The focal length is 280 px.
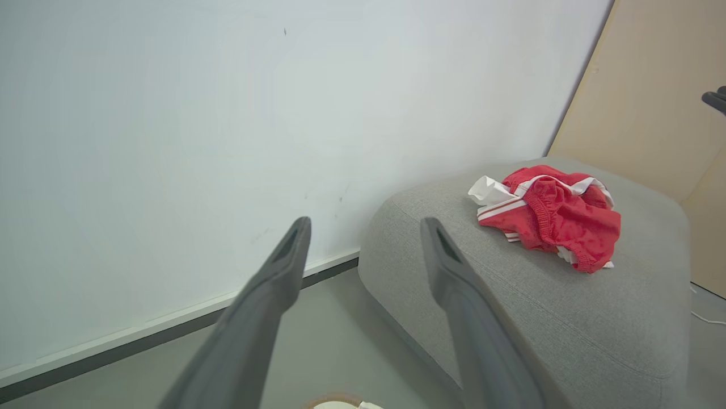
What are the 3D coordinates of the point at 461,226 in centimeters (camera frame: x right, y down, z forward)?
(17.5, 1.8, 49.4)

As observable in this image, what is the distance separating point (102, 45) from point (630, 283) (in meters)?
0.800

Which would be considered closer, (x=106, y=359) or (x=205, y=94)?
(x=205, y=94)

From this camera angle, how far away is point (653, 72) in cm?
99.3

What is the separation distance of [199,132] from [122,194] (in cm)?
14.6

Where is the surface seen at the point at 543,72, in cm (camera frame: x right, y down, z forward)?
(64.0, -51.7, 95.6)

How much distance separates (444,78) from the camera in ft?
2.248

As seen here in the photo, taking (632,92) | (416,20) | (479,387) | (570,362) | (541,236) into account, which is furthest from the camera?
(632,92)

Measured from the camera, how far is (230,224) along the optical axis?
0.530 m

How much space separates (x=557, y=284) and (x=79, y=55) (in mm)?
695

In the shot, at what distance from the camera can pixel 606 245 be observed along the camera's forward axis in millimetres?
403

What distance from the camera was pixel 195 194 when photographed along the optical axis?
0.462 meters

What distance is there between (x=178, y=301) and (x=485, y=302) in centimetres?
63.2

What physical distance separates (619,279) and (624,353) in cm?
13.3

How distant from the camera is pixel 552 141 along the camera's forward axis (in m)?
1.350

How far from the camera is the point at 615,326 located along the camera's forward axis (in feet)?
1.142

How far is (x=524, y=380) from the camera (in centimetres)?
5.9

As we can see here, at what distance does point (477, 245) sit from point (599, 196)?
214 millimetres

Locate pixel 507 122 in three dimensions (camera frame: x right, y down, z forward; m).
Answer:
(0.517, -0.338, 0.978)

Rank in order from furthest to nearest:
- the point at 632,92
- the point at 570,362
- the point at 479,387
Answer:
the point at 632,92 > the point at 570,362 > the point at 479,387

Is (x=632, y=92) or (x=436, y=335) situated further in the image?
(x=632, y=92)

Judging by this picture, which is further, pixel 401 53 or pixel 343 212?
pixel 343 212

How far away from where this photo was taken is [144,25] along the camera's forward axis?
32.4 centimetres
